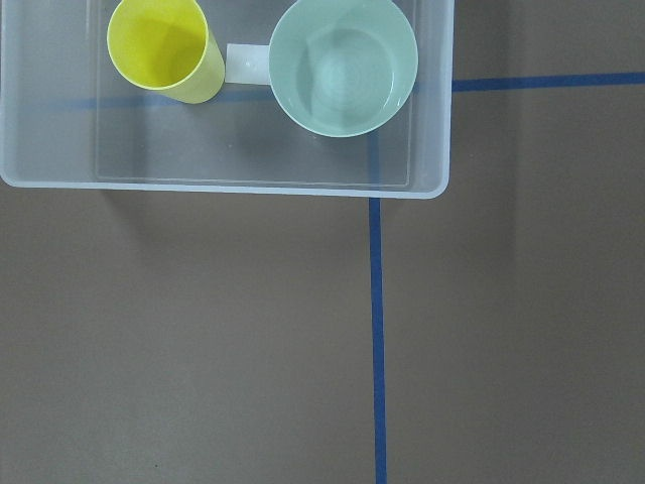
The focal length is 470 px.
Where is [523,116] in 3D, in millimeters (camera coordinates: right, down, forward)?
(169, -108, 395)

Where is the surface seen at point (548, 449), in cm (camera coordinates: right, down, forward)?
(19.9, 18.0, 41.2)

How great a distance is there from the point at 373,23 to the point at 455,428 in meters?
0.357

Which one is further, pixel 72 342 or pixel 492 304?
pixel 72 342

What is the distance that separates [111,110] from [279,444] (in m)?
0.338

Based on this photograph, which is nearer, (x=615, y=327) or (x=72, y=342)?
(x=615, y=327)

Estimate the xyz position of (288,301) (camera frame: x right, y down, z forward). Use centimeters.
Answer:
(-3.1, 5.1, 42.0)

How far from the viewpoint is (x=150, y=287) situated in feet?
1.406

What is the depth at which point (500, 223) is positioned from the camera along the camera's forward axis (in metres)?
0.402

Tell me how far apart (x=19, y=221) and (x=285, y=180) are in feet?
0.826

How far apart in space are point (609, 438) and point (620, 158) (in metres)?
0.242

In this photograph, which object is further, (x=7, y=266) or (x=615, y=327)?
(x=7, y=266)

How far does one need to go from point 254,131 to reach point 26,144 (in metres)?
0.174

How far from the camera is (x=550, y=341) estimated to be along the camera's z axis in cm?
40.6

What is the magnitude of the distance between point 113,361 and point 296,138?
266 millimetres

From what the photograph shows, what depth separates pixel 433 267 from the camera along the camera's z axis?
0.409 metres

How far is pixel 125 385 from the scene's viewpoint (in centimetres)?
43.6

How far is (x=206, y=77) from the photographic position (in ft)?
1.175

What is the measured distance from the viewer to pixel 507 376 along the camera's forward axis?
411 mm

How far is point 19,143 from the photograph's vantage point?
33.9cm

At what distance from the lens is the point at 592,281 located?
400mm
